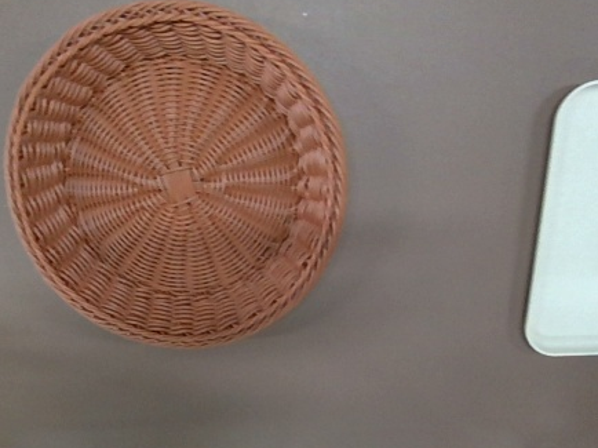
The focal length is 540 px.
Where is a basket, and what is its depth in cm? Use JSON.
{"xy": [175, 156], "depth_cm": 48.7}
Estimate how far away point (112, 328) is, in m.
0.50
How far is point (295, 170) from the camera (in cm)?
48.8
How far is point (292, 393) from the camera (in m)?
0.58
